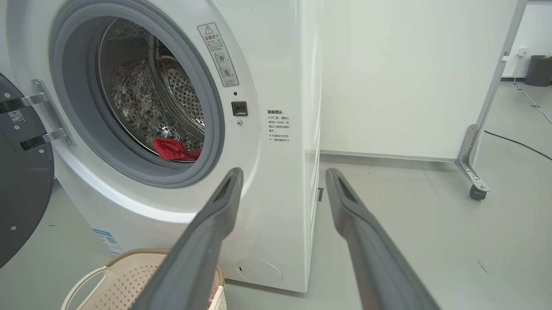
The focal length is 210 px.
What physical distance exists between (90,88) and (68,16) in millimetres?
146

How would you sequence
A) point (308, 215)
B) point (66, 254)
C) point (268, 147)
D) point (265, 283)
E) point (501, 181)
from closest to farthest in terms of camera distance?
point (268, 147)
point (308, 215)
point (265, 283)
point (66, 254)
point (501, 181)

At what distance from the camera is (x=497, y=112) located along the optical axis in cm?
136.9

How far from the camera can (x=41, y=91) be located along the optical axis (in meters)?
0.351

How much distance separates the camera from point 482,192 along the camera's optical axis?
68.3 centimetres

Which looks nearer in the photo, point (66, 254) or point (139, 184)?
point (139, 184)

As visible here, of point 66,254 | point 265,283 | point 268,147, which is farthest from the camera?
point 66,254

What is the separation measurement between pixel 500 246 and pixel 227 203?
0.825 m

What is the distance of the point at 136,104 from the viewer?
1.896 feet

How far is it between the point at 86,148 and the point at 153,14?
1.035 feet

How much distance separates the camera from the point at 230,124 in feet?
1.009

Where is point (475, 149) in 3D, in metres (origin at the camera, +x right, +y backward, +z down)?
(0.771, -0.792, -0.020)

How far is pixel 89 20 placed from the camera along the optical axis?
0.277 meters

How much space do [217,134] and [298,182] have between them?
0.139 meters

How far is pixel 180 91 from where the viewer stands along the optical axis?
683 millimetres

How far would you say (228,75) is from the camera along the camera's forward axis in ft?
0.891

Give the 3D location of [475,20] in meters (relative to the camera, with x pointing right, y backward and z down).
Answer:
(0.583, -0.582, -0.394)

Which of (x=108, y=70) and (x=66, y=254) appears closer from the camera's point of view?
(x=108, y=70)

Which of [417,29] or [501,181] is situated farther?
[501,181]

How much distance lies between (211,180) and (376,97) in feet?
2.201

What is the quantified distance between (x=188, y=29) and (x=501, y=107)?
208.4cm

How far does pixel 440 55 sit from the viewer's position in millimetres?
652

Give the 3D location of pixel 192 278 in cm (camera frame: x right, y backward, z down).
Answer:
(-2.2, -5.5, 3.2)
